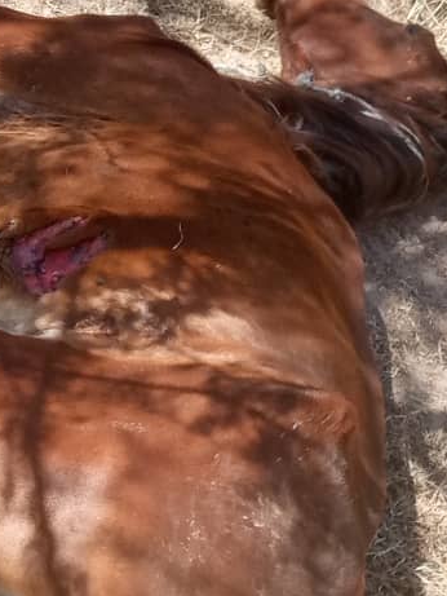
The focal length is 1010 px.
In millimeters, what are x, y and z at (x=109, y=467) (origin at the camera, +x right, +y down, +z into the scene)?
(-226, 334, 1977)

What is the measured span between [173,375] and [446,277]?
2.01 metres

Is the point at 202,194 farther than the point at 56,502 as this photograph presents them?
Yes

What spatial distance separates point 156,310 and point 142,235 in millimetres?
215

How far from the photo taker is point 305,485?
2.13 metres

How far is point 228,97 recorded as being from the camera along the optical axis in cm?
305

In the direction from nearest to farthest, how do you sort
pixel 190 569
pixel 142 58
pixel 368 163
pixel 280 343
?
pixel 190 569 → pixel 280 343 → pixel 142 58 → pixel 368 163

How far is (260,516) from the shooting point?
6.65 feet

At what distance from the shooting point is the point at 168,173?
2629 mm

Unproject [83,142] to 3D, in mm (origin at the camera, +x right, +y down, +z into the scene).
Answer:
(-372, -406, 2726)

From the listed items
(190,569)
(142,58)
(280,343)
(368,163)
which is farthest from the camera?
(368,163)

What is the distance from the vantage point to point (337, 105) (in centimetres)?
374

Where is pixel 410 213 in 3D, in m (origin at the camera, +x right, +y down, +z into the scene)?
(0.72, -0.32, 4.09)

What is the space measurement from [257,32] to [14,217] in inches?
90.1

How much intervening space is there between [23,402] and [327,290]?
3.00ft

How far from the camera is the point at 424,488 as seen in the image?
10.6 feet

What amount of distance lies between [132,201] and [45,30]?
85 cm

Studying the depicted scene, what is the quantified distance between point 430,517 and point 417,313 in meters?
0.89

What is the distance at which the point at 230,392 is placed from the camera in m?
2.16

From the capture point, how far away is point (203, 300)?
2.36 m

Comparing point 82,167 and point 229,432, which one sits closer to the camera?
point 229,432

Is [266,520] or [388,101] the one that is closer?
[266,520]

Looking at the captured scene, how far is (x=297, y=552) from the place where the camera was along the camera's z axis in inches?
80.7
